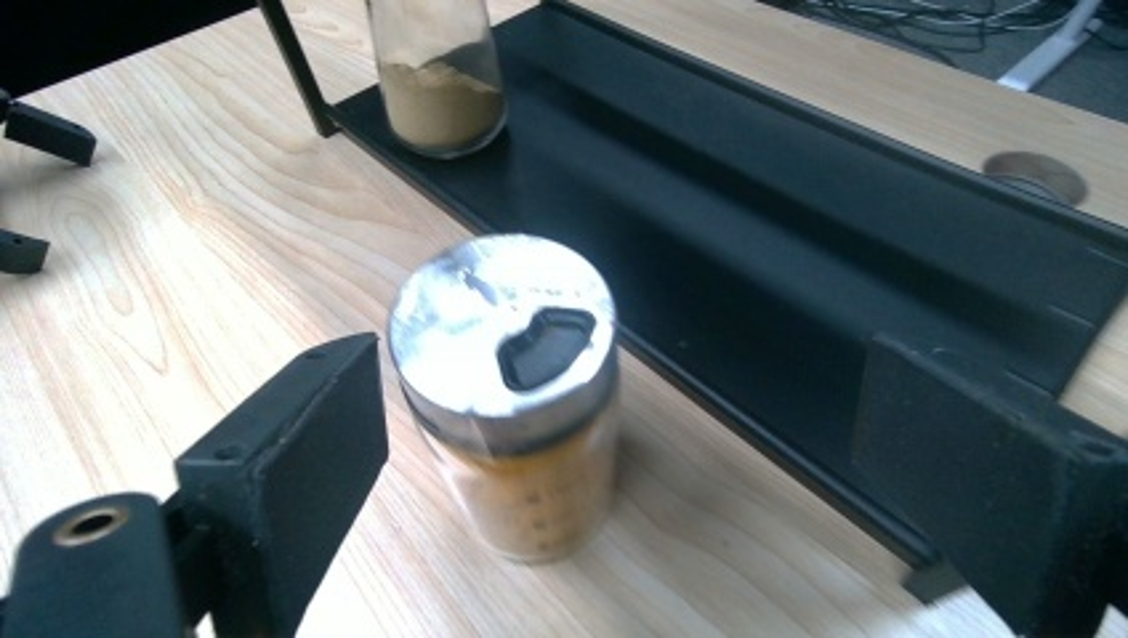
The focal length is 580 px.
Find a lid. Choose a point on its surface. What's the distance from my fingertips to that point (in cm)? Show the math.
Where the fingertips would meet: at (609, 352), depth ≈ 11.2 cm
Lid: at (504, 312), depth ≈ 13.9 cm
Ahead = object depth − fingertip depth = 13.9 − 11.2 = 2.7 cm
Right of the fingertips ≈ -2.3 cm
Down from the fingertips ≈ -0.8 cm
Distance = √(ahead² + right² + down²) = √(2.7² + (-2.3)² + (-0.8)²) = 3.6 cm
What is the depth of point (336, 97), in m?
0.389
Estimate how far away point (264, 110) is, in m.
0.382
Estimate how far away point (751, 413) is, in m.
0.207
